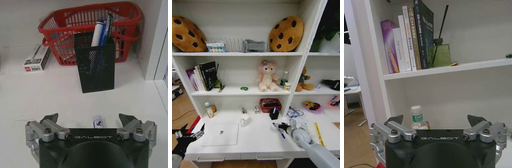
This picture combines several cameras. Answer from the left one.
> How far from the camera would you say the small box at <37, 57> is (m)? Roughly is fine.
0.41 meters
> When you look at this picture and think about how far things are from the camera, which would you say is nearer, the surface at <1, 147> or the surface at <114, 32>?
the surface at <1, 147>
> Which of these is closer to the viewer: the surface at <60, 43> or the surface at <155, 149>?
the surface at <155, 149>
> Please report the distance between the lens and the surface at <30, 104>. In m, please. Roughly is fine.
0.31 meters
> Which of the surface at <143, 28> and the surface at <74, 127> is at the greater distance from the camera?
the surface at <143, 28>
